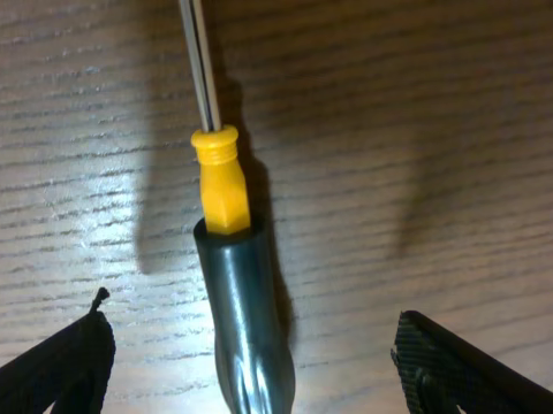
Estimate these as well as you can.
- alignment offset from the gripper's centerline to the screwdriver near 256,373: 0.2 cm right, 1.5 cm down
